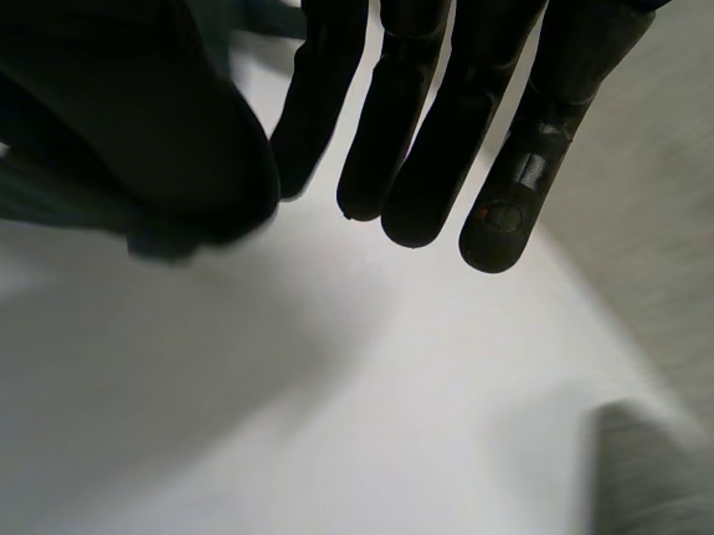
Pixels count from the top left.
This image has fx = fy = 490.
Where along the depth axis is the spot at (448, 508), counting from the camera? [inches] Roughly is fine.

8 inches or so.

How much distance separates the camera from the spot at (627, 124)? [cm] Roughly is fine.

Close to 54 centimetres.

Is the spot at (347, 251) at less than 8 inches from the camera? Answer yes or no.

no

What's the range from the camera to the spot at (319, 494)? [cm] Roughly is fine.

The depth is 17 centimetres.

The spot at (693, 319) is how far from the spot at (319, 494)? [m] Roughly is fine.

I'd say 0.55 metres.

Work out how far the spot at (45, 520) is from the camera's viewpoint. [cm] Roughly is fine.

Around 11 centimetres.

